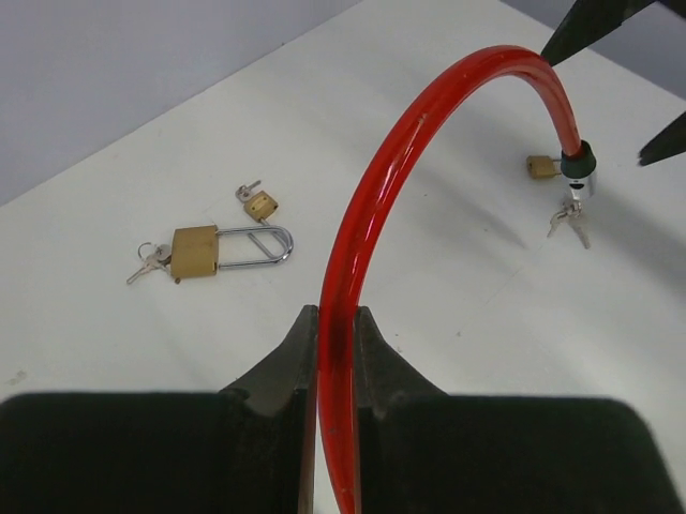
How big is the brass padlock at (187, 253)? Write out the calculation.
Actual size ≈ 4.7 cm
Endpoints: (171, 255), (217, 251)
Apparent size = √((217 - 171)² + (255 - 251)²) = 46 px
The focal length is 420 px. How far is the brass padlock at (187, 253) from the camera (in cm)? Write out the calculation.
Distance = focal length · actual size / apparent size = 420 · 4.7 / 46 = 42.9 cm
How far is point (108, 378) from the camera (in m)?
0.39
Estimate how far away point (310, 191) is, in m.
0.49
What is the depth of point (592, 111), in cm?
55.2
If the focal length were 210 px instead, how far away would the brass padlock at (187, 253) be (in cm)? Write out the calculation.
Distance = focal length · actual size / apparent size = 210 · 4.7 / 46 = 21.5 cm
